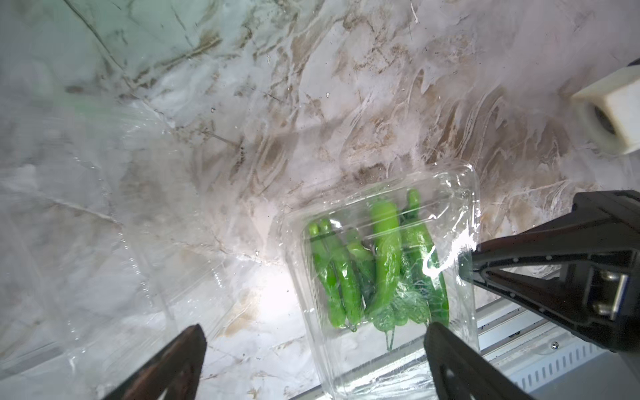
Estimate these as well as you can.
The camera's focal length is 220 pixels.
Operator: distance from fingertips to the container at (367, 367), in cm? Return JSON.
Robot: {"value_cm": 20.3}
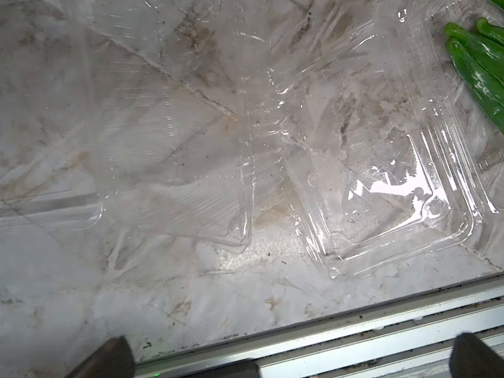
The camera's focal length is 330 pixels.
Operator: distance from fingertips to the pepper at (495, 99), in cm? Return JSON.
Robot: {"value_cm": 25.8}
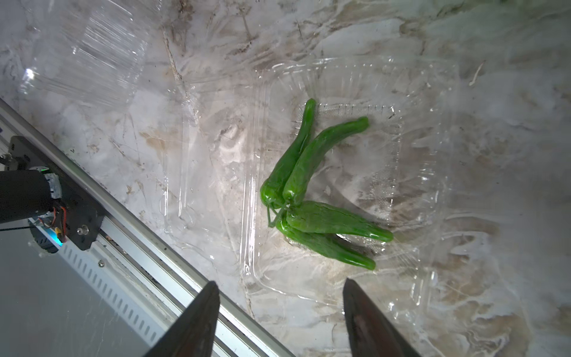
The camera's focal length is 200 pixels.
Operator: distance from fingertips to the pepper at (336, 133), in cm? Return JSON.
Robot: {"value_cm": 13.2}
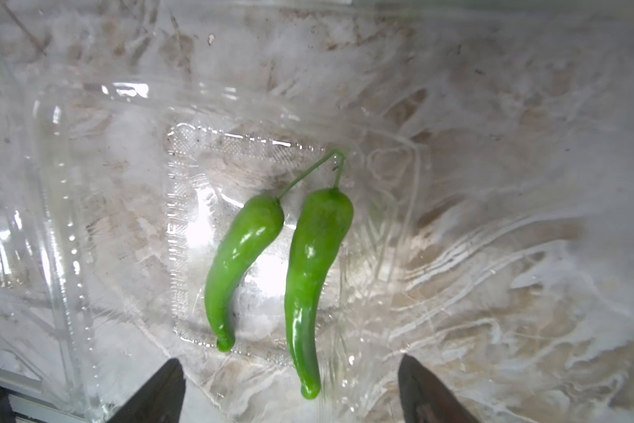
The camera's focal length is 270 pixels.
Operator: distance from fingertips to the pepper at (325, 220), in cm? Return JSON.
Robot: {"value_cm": 5.5}
